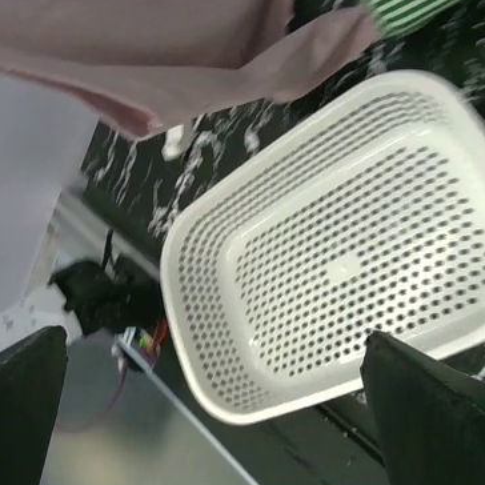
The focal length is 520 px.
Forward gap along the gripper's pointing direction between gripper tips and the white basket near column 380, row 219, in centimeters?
Close to 29.2 centimeters.
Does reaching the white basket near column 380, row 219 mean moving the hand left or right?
I'm going with right.
